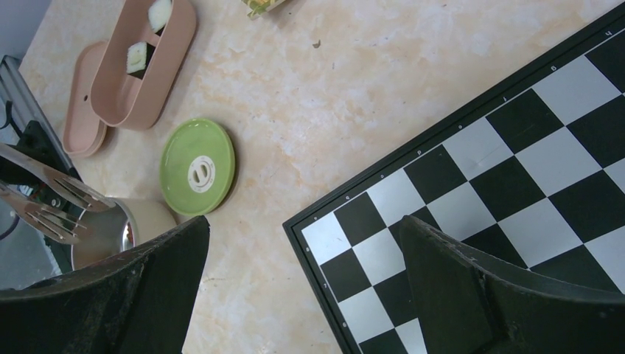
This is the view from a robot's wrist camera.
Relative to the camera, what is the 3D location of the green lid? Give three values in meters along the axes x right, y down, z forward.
(-0.137, -0.007, 0.375)

